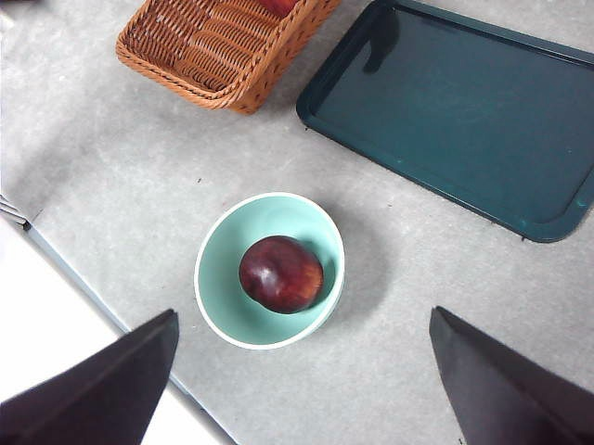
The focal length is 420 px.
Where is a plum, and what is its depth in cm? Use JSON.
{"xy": [280, 273], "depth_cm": 30.4}
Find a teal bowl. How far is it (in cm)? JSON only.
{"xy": [215, 293], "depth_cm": 33.7}
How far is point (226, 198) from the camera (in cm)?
41.3
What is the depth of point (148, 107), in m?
0.494
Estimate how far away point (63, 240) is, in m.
0.461
